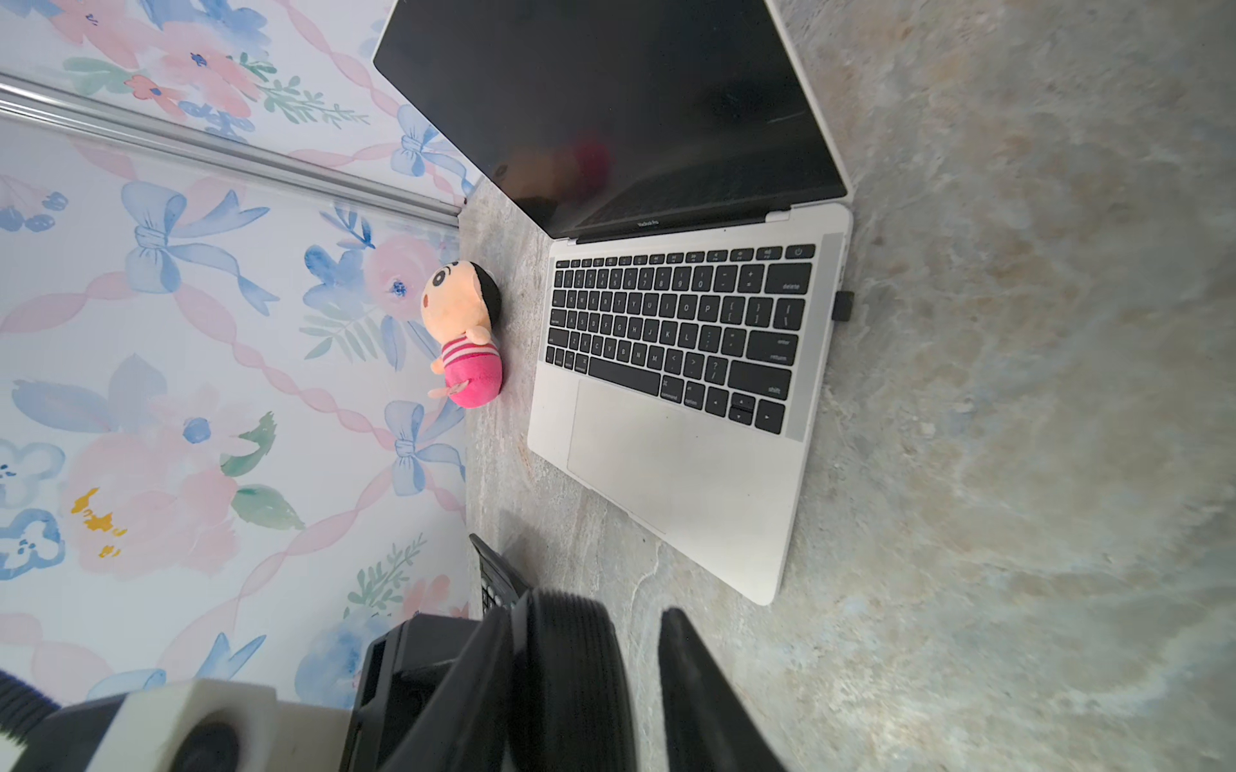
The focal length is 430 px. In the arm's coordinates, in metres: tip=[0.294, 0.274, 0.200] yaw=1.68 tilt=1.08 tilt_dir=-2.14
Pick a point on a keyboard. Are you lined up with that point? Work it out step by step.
Keyboard: at (676, 328)
Where the gripper would land if lowered vertically: (593, 633)
Offset right in the image ≈ -0.140 m (as if seen from straight overhead; perspective puts the point's pixel right of the landing spot)
Offset up in the image ≈ 0.117 m
Image right, in the arm's axes = (cos(yaw), sin(yaw)) = (cos(1.68), sin(1.68)) = (-0.109, 0.994)
Image up, in the arm's axes = (-sin(yaw), cos(yaw)) = (-0.994, -0.109)
Move = offset right · image right + offset up · image up = -0.140 · (-0.109, 0.994) + 0.117 · (-0.994, -0.109) = (-0.101, -0.152) m
New position = tip + move = (0.294, 0.274) + (-0.101, -0.152) = (0.193, 0.122) m
Distance to move = √((-0.101)² + (-0.152)²) = 0.182 m
Lined up (within 0.02 m)? 0.182 ≥ 0.02, so no
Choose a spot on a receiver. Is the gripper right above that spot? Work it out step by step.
Receiver: at (843, 305)
Where the gripper would land if lowered vertically: (593, 633)
Offset right in the image ≈ -0.025 m (as if seen from straight overhead; perspective puts the point's pixel right of the landing spot)
Offset up in the image ≈ 0.107 m
Image right, in the arm's axes = (cos(yaw), sin(yaw)) = (cos(1.68), sin(1.68)) = (-0.109, 0.994)
Image up, in the arm's axes = (-sin(yaw), cos(yaw)) = (-0.994, -0.109)
Move = offset right · image right + offset up · image up = -0.025 · (-0.109, 0.994) + 0.107 · (-0.994, -0.109) = (-0.104, -0.037) m
New position = tip + move = (0.294, 0.274) + (-0.104, -0.037) = (0.190, 0.237) m
Distance to move = √((-0.104)² + (-0.037)²) = 0.110 m
Lined up (within 0.02 m)? 0.110 ≥ 0.02, so no
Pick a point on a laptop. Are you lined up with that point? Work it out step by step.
Laptop: at (670, 481)
Where the gripper would land if lowered vertically: (593, 633)
Offset right in the image ≈ -0.152 m (as if seen from straight overhead; perspective puts the point's pixel right of the landing spot)
Offset up in the image ≈ 0.013 m
Image right, in the arm's axes = (cos(yaw), sin(yaw)) = (cos(1.68), sin(1.68)) = (-0.109, 0.994)
Image up, in the arm's axes = (-sin(yaw), cos(yaw)) = (-0.994, -0.109)
Move = offset right · image right + offset up · image up = -0.152 · (-0.109, 0.994) + 0.013 · (-0.994, -0.109) = (0.004, -0.153) m
New position = tip + move = (0.294, 0.274) + (0.004, -0.153) = (0.298, 0.121) m
Distance to move = √(0.004² + (-0.153)²) = 0.153 m
Lined up (within 0.02 m)? 0.153 ≥ 0.02, so no
